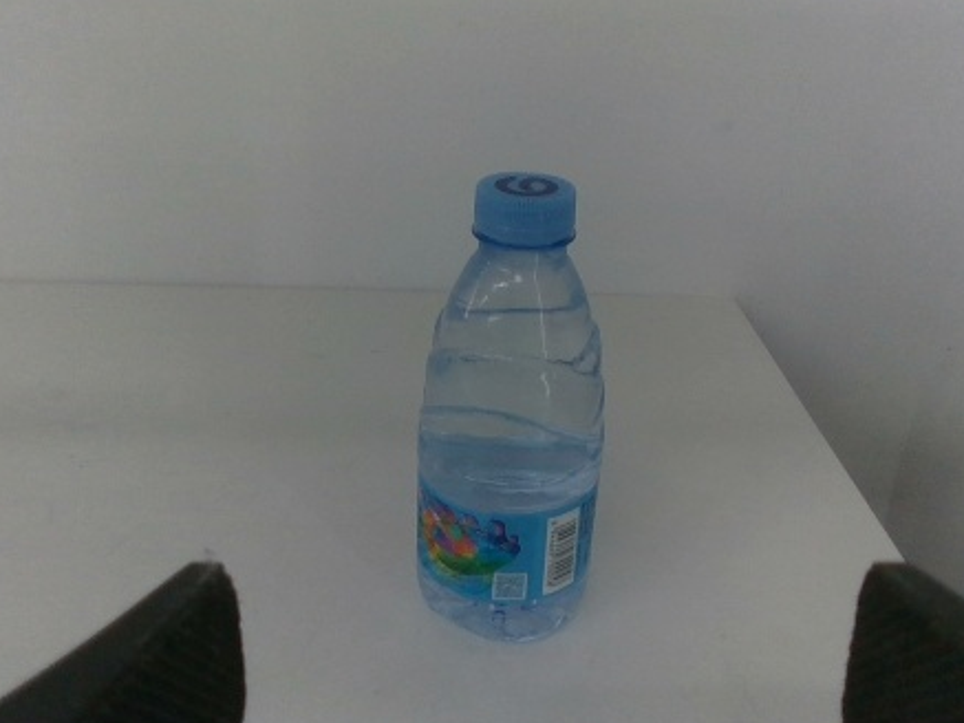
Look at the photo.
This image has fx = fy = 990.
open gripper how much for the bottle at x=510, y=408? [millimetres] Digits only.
60
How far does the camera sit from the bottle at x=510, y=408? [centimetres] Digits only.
32.5
